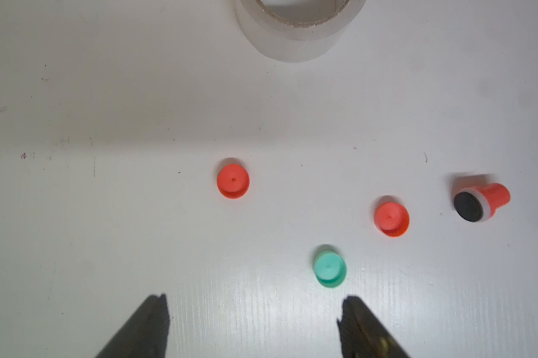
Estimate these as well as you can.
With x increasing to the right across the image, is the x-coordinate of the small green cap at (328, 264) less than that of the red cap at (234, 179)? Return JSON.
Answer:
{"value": "no"}
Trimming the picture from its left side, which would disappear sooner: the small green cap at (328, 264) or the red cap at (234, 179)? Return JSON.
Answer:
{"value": "the red cap"}
